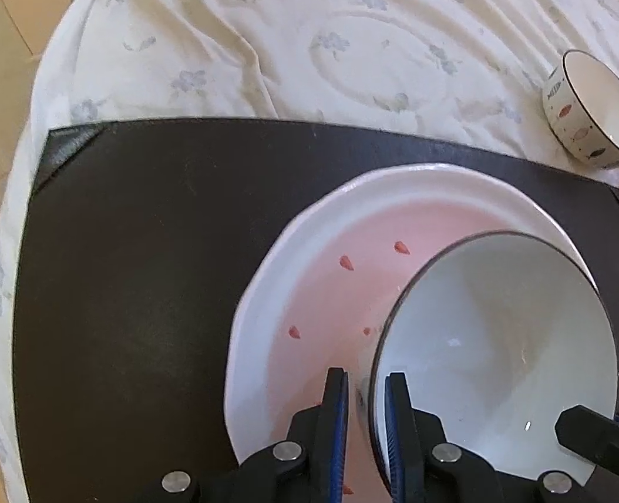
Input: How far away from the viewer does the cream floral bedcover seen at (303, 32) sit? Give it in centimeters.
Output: 23 cm
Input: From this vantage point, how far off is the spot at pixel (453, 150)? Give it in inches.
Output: 9 in
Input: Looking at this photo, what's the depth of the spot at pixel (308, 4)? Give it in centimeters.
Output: 24 cm
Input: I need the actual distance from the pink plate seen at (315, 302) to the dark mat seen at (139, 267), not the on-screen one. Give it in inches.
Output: 4 in
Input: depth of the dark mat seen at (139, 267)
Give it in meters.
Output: 0.17 m
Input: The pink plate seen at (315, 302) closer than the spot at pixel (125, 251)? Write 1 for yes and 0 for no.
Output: 1
